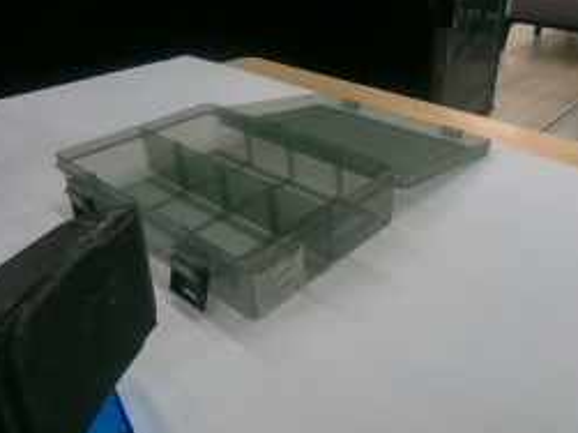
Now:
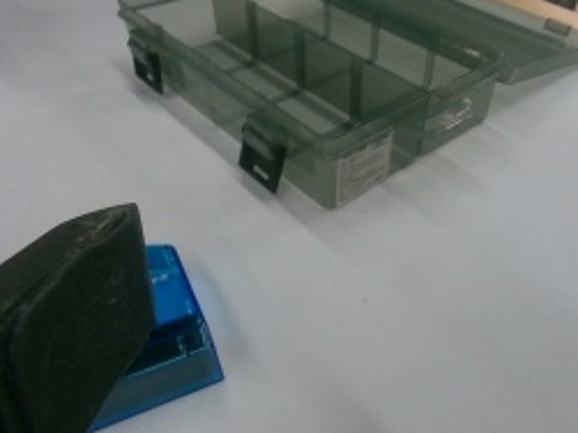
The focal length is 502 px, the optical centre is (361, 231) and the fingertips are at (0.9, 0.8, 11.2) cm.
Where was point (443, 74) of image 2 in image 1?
[351, 185]
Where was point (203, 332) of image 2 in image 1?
out of view
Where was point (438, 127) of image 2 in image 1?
[346, 235]
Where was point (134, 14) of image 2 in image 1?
[70, 165]
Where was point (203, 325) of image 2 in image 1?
out of view
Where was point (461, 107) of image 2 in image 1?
[364, 214]
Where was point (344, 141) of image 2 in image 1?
[259, 258]
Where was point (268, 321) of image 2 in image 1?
[198, 430]
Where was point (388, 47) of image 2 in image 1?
[303, 165]
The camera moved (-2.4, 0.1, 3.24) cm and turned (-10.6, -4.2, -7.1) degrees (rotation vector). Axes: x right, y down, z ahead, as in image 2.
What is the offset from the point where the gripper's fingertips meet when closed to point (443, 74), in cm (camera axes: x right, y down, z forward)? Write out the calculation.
Same point in image 1: (351, 185)
Lens distortion: small
Corrected for the turn = (351, 185) rotated by (10.6, 4.2, 7.1) degrees = (400, 90)
Parallax in x = 400 - 443 = -43 px
Pixels from centre = 400 - 361 = 39 px
Depth = (focal length * move right - pixels from centre * move ahead) / parallax = (502 * (-2.4) - 39 * 3.24) / (-43) = (-1204.8 - 126.36) / (-43) = -1331.16 / (-43) = 31.0 cm
Right of the camera = (x - centre x) * depth / focal length = (443 - 361) * 31.0 / 502 = 5.1 cm
Down from the camera = (y - centre y) * depth / focal length = (74 - 231) * 31.0 / 502 = -9.7 cm
From the fingertips = (right, down, depth) - fingertips = (5.1, -9.7, 31.0) - (0.9, 0.8, 11.2) = (4.2, -10.5, 19.8) cm
Between the fingers? no
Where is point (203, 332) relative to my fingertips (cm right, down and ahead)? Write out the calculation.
Same point in image 1: out of view, so can't triangulate
Depth ≈ 16.3 cm
Right of the camera = (x - centre x) * depth / focal length = (203 - 361) * 16.3 / 502 = -5.1 cm
Down from the camera = (y - centre y) * depth / focal length = (332 - 231) * 16.3 / 502 = 3.3 cm
From the fingertips = (right, down, depth) - fingertips = (-5.1, 3.3, 16.3) - (0.9, 0.8, 11.2) = (-6.0, 2.5, 5.1) cm
Between the fingers? no
